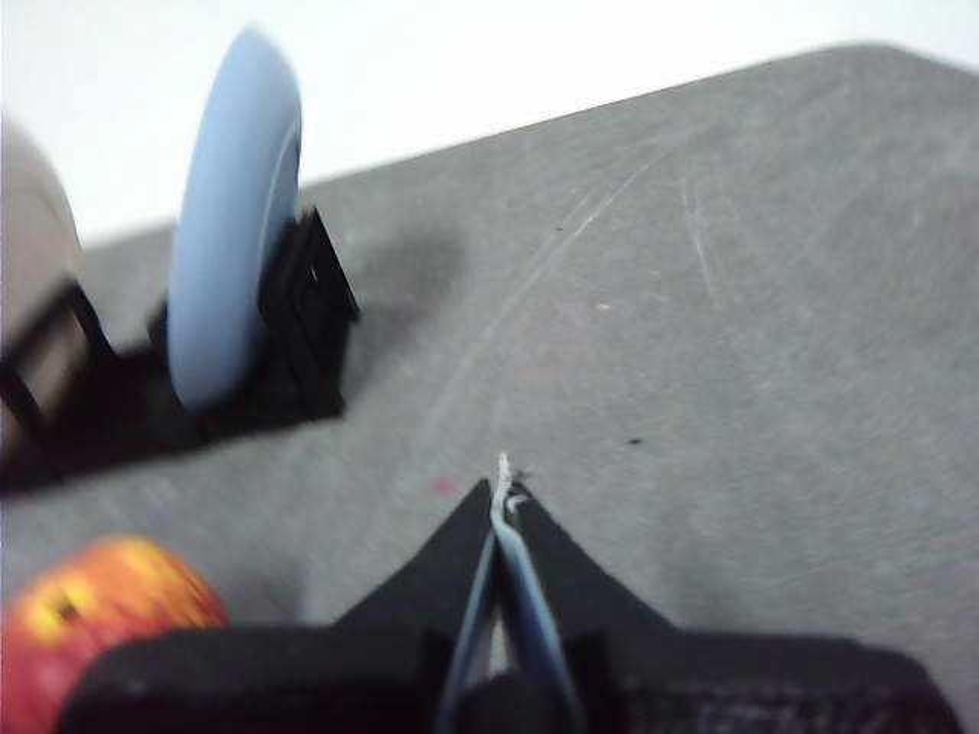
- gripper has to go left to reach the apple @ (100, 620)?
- yes
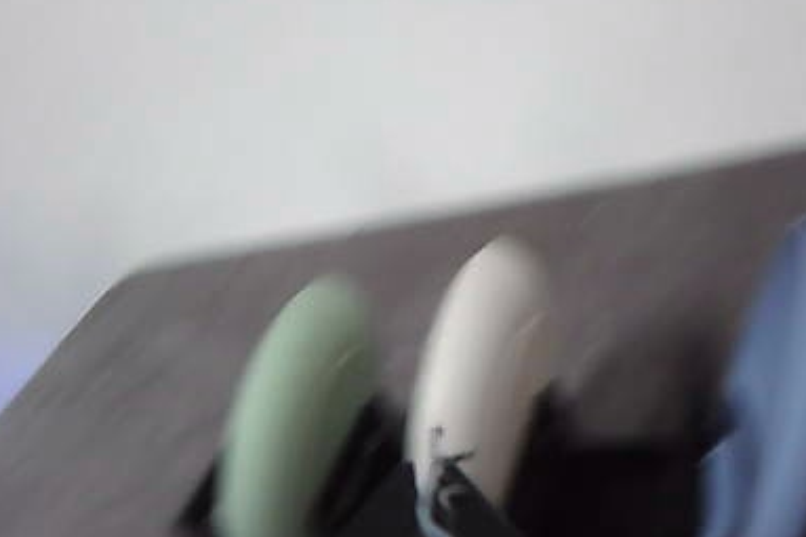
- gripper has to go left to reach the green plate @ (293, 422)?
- yes
